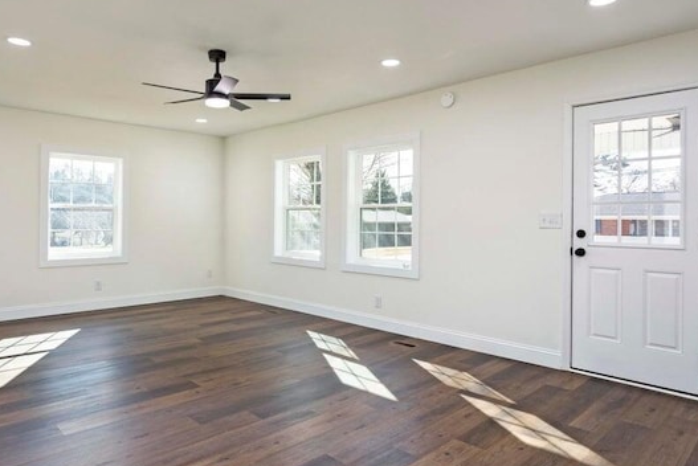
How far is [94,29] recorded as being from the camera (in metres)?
3.37

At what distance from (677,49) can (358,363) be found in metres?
3.38

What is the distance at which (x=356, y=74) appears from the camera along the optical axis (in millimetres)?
4522

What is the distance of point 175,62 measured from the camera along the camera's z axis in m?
4.08

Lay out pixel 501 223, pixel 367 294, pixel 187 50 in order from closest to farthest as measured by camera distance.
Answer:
pixel 187 50, pixel 501 223, pixel 367 294

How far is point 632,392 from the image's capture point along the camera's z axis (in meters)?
3.74

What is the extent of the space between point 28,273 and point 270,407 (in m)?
4.33

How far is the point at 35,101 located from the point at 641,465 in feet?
20.7

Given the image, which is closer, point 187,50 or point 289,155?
point 187,50

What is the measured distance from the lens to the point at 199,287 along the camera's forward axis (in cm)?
758

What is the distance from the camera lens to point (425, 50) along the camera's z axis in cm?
391

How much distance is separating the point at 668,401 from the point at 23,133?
22.7ft

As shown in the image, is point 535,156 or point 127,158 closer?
point 535,156

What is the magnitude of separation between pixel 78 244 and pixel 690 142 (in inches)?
261

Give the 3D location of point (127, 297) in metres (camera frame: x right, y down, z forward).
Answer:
(-3.07, 0.89, 6.79)

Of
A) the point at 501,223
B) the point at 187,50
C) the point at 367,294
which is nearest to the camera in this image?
the point at 187,50

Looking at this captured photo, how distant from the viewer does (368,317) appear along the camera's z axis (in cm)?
575

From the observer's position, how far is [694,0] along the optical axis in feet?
10.1

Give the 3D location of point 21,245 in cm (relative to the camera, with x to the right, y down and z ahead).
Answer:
(-395, 15, 582)

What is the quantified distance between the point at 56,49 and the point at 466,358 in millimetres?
4278

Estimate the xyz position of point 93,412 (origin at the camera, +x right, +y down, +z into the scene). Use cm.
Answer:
(-161, 113, 310)

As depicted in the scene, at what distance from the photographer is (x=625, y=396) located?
3.65m

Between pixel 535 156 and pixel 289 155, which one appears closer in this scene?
pixel 535 156
